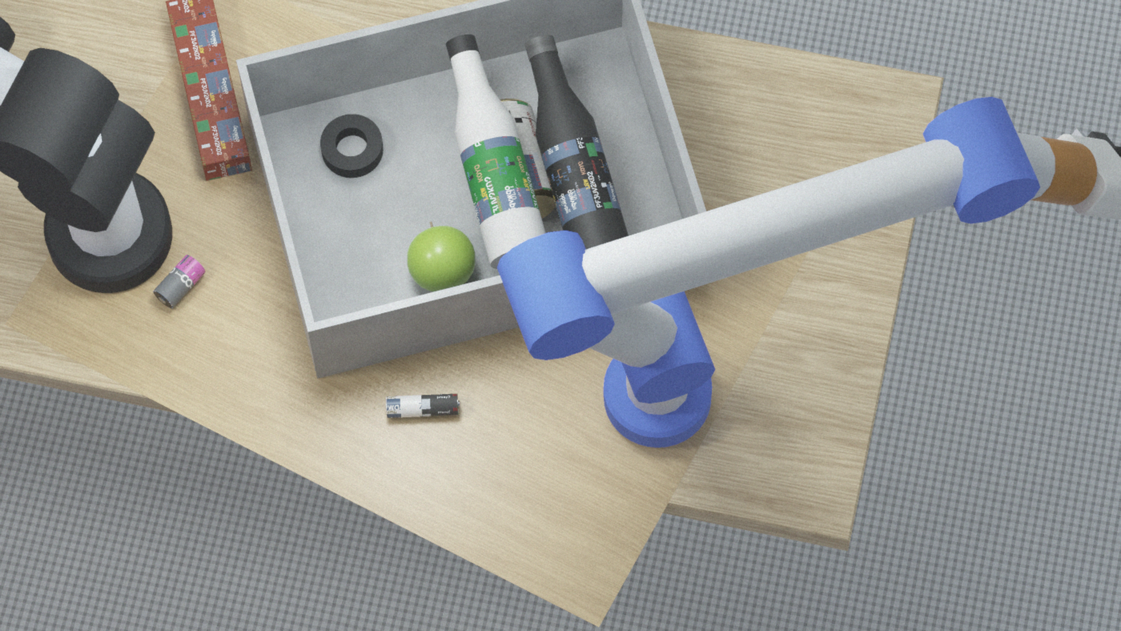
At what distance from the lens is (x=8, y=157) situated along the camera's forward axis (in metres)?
3.400

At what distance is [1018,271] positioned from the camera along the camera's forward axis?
4.385m

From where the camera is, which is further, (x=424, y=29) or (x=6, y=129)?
(x=424, y=29)

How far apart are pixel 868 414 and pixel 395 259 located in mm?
493

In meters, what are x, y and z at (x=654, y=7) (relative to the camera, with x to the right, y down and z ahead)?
(0.117, -0.383, 4.530)

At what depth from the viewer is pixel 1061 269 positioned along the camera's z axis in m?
4.386

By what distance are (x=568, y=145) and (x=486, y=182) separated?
0.317 ft

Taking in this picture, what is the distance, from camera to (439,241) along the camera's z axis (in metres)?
3.558

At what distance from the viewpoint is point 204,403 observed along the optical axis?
357.0cm

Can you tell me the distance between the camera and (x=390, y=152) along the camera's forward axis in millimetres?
3670

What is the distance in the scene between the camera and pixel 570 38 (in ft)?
12.184

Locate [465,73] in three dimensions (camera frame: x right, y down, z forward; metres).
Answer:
(-0.093, -0.237, 3.561)

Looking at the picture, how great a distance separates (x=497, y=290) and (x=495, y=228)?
6.0 cm

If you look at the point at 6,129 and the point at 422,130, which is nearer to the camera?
the point at 6,129

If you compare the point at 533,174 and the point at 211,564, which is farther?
the point at 211,564

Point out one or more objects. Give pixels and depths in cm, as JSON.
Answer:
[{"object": "bottle", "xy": [572, 152], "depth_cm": 355.6}]

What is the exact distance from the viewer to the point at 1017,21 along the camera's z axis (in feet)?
14.817

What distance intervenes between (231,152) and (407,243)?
0.198m
